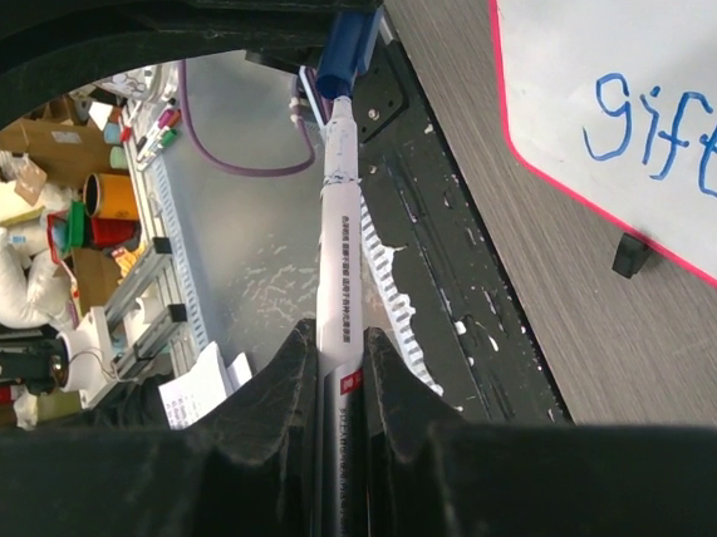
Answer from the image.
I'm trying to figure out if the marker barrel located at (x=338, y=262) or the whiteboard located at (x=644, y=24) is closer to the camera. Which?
the marker barrel
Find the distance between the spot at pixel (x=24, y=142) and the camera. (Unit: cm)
266.7 cm
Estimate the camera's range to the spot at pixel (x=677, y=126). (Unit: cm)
26.3 cm
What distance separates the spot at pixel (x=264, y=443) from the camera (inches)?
2.8 in
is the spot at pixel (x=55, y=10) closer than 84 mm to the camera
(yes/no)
no
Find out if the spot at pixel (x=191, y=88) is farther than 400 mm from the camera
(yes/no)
yes
